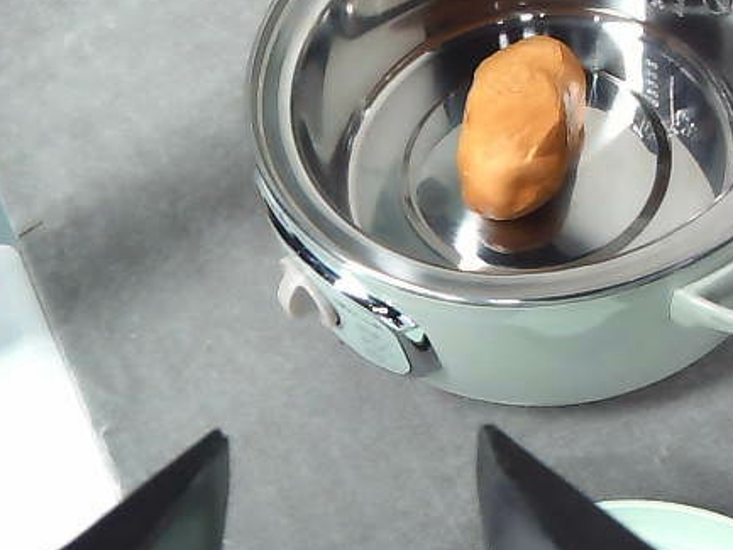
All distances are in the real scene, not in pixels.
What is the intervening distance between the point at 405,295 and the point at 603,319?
0.071m

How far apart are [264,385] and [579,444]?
0.553 ft

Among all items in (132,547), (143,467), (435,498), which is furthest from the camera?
(143,467)

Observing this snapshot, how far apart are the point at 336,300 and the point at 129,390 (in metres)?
0.184

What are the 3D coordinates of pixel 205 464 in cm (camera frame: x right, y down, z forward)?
(-2.3, 2.7, 10.9)

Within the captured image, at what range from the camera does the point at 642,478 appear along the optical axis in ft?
1.178

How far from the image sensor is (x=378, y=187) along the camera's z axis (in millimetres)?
413

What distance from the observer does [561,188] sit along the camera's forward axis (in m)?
0.394

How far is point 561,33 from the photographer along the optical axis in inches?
16.09

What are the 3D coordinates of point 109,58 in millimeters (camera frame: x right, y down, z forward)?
(-193, -163, 572)

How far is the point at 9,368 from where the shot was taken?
0.478 meters

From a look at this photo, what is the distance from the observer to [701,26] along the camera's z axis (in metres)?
0.357

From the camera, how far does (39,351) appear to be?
1.569 feet

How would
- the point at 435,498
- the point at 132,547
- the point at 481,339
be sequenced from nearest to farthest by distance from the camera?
the point at 132,547, the point at 481,339, the point at 435,498

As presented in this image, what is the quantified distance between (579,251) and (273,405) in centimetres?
18.1

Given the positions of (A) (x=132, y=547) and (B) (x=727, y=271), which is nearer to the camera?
(A) (x=132, y=547)

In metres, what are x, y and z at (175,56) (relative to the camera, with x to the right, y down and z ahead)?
(-0.140, -0.160, 0.556)

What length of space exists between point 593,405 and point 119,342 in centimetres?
27.3

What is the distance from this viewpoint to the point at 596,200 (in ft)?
1.278

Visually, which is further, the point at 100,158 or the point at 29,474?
the point at 100,158

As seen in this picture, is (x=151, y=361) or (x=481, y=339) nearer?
(x=481, y=339)

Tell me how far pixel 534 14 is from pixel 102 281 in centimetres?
30.2

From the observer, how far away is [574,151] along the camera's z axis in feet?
1.222
